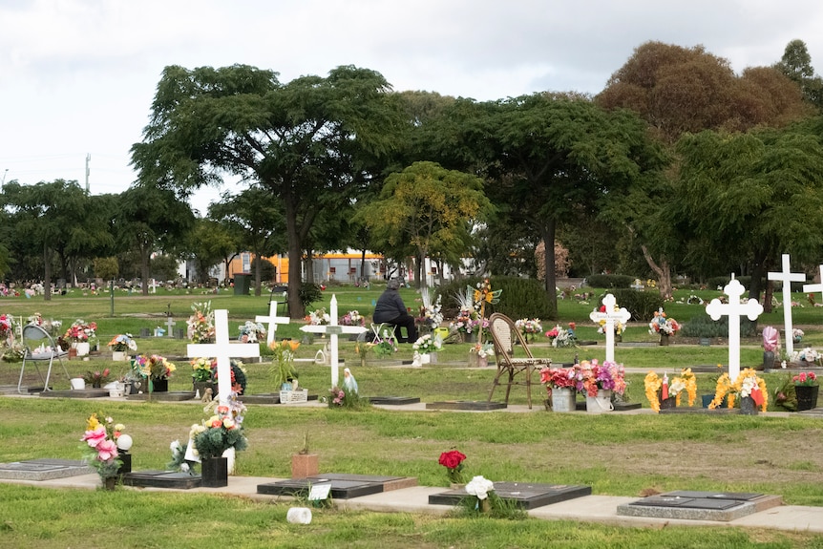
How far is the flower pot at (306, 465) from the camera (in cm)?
1173.4
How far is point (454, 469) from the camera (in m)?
10.852
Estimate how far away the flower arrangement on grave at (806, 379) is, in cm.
1770.3
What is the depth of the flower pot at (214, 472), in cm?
1162.5
